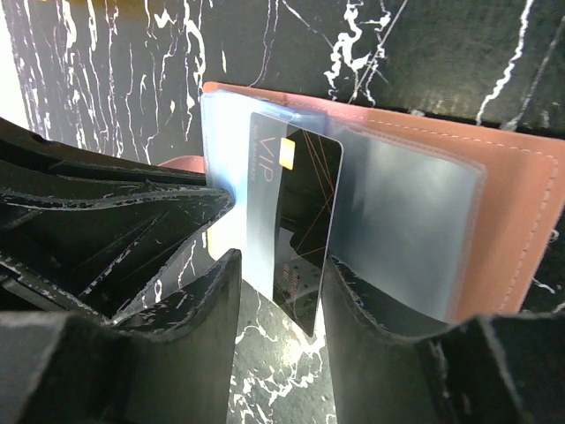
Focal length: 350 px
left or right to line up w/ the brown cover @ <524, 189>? Right.
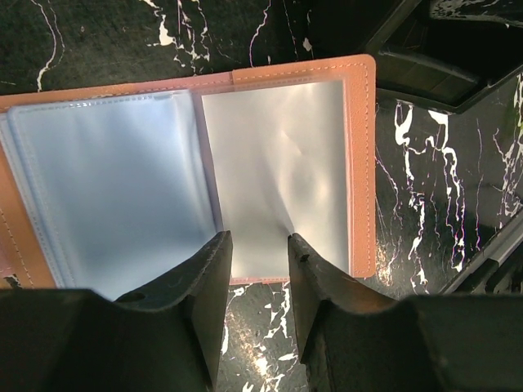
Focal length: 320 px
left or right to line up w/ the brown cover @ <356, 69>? Right.
